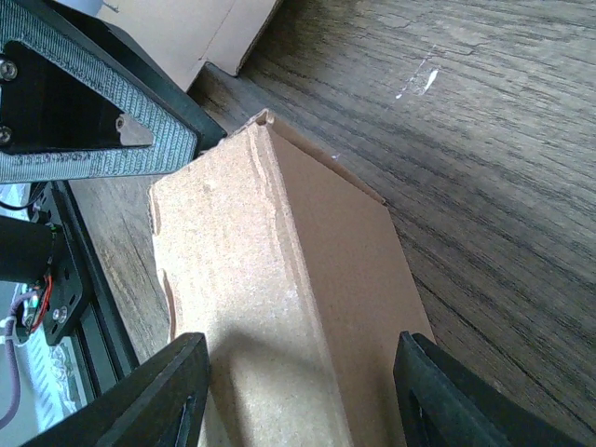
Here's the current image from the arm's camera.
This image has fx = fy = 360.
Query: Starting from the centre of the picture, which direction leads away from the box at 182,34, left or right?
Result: right
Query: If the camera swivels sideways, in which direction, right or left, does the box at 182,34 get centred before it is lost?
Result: left
